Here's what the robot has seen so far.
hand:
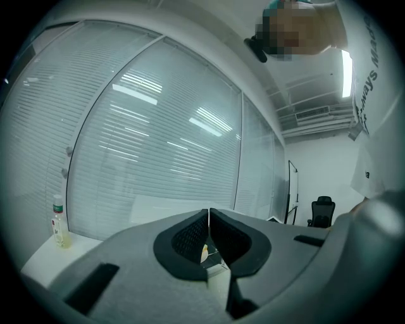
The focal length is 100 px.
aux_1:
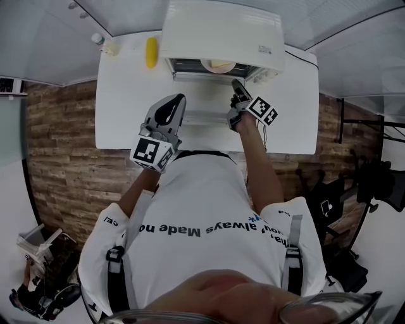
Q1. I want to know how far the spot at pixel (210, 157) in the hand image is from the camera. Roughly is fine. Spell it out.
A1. six hundred fifty-eight millimetres

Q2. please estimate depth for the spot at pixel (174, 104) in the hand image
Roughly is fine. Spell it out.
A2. five hundred twenty-six millimetres

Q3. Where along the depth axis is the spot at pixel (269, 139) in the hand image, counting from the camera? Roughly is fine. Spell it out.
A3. one thousand five hundred twenty-six millimetres

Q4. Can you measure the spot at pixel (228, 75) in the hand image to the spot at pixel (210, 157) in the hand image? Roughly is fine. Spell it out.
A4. one thousand one hundred seven millimetres

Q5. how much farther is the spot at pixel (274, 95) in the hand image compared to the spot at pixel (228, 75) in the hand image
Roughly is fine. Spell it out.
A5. nine hundred fifty-three millimetres

